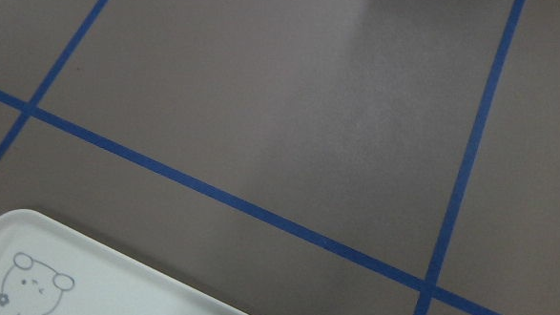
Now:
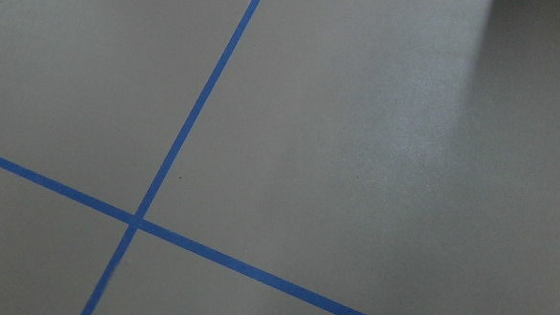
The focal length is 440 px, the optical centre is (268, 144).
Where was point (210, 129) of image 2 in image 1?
[113, 24]
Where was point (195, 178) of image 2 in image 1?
[93, 70]
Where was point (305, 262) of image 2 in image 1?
[196, 152]
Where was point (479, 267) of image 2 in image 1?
[356, 162]
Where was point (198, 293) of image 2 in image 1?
[88, 178]
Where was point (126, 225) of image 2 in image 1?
[19, 112]
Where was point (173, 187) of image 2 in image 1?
[70, 78]
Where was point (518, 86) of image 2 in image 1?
[415, 2]
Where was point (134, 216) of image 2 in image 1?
[28, 103]
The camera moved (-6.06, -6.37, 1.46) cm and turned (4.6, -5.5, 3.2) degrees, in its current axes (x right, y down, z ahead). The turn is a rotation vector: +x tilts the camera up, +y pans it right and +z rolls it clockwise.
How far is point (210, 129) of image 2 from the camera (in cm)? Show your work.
Match in image 1: (113, 24)
Lens distortion: small
Corrected for the turn = (113, 24) rotated by (-4.6, 5.5, -3.2) degrees = (156, 71)
Parallax in y = 71 - 129 = -58 px
Pixels from centre = 71 - 144 = -73 px
Depth = (focal length · move down - pixels from centre · move ahead) / parallax = (440 · (-6.37) - (-73) · 1.46) / (-58) = (-2802.8 - (-106.58)) / (-58) = -2696.22 / (-58) = 46.5 cm
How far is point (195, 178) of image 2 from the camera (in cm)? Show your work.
Match in image 1: (93, 70)
Lens distortion: small
Corrected for the turn = (93, 70) rotated by (-4.6, 5.5, -3.2) degrees = (139, 116)
Parallax in y = 116 - 178 = -62 px
Pixels from centre = 116 - 144 = -28 px
Depth = (focal length · move down - pixels from centre · move ahead) / parallax = (440 · (-6.37) - (-28) · 1.46) / (-62) = (-2802.8 - (-40.88)) / (-62) = -2761.92 / (-62) = 44.5 cm
